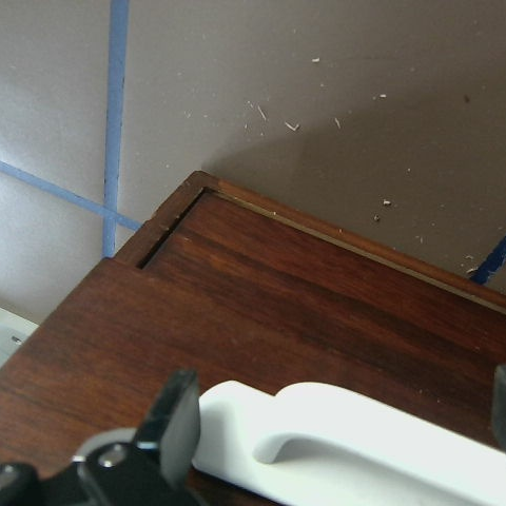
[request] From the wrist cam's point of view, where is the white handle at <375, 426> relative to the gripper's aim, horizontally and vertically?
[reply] right 8mm; down 10mm
